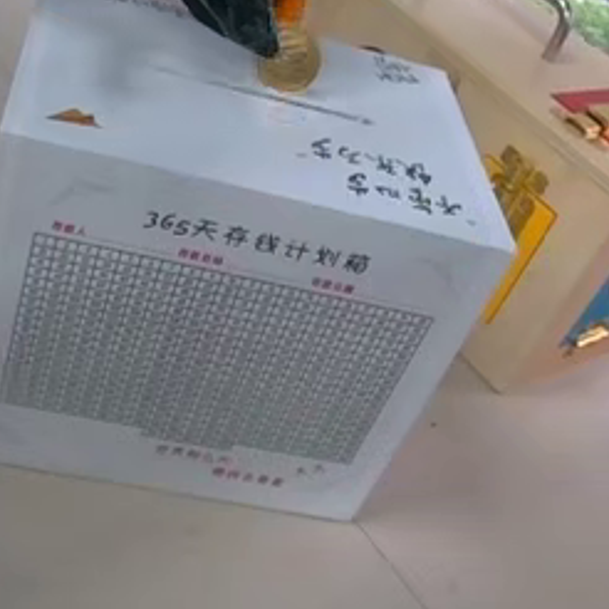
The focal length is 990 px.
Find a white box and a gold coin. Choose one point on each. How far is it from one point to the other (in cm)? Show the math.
White box: pixel (216, 332), depth ~ 31.2 cm
Gold coin: pixel (288, 68), depth ~ 33.4 cm
Difference in the image plane ~ 9.2 cm
Depth difference = 33.4 - 31.2 = 2.2 cm
Straight-line distance = sqrt(difference in the image plane**2 + depth difference**2) = sqrt(9.2**2 + 2.2**2) = 9.5 cm
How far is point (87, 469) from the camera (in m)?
0.35
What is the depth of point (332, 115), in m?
0.32
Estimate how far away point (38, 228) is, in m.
0.29
